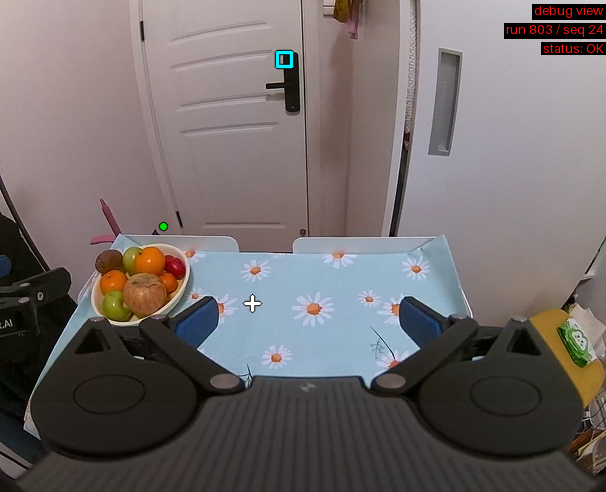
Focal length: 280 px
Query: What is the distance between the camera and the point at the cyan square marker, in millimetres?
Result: Around 1026 millimeters.
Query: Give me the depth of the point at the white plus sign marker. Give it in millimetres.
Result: Around 429 millimeters.
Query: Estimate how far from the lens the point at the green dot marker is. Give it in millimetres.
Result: Around 1464 millimeters.
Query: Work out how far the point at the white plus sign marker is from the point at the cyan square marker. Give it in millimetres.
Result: Around 1031 millimeters.
